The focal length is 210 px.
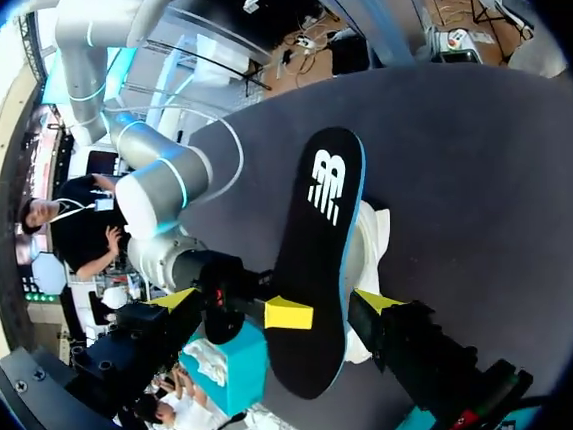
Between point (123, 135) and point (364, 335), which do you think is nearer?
point (364, 335)

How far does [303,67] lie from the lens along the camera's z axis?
1.402m

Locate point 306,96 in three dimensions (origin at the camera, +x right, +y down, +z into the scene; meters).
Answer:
(0.051, -0.284, 0.450)

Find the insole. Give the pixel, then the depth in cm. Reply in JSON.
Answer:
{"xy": [323, 228], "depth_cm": 16.1}

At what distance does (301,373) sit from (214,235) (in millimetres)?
580

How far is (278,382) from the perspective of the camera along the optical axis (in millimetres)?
462

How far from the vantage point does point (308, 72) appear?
4.510 feet

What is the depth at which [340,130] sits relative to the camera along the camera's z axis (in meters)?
0.160

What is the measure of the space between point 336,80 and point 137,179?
0.443 metres

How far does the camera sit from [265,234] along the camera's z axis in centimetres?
51.8

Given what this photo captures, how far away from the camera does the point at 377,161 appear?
0.345 meters

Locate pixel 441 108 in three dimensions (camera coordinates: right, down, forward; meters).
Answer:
(0.270, -0.181, 0.256)

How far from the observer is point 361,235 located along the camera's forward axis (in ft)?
0.899

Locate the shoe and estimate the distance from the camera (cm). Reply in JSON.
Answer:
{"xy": [370, 239], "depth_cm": 27.3}

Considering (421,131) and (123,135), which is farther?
(123,135)

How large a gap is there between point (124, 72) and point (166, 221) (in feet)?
4.575

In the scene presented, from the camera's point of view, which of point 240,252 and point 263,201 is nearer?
point 263,201

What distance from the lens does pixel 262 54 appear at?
60.04 inches

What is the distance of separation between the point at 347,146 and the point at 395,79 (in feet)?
1.002
